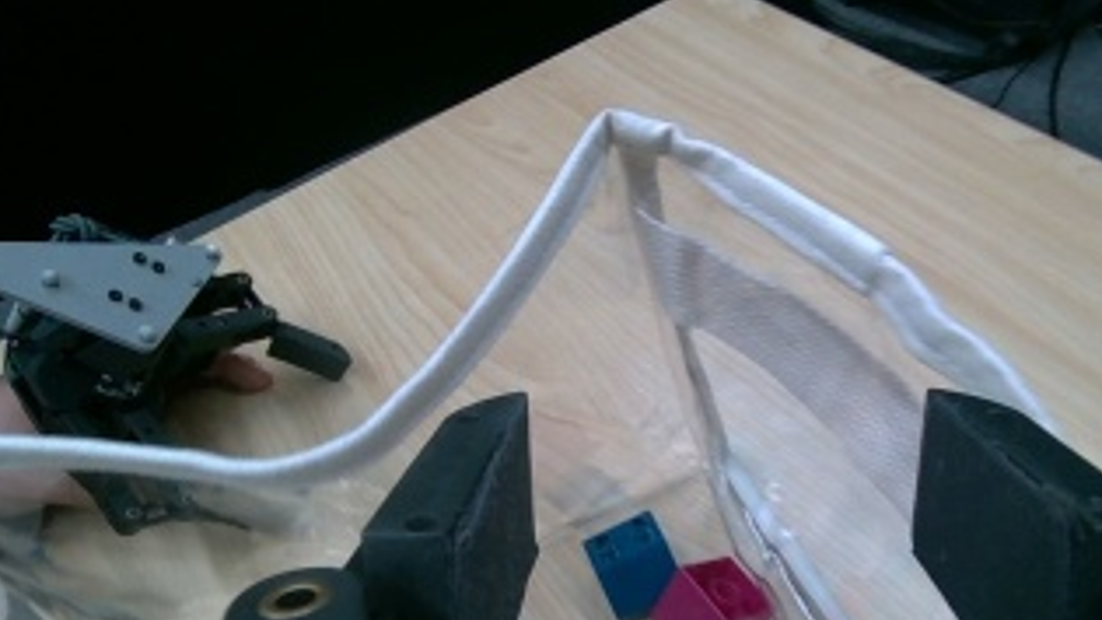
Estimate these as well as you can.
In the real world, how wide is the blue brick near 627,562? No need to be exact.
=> Roughly 0.03 m.
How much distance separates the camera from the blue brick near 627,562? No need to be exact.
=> I'd estimate 0.30 m.
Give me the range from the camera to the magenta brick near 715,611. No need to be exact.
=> Looks like 0.29 m.
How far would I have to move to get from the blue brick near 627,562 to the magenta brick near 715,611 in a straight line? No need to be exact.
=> Straight line: 0.04 m.
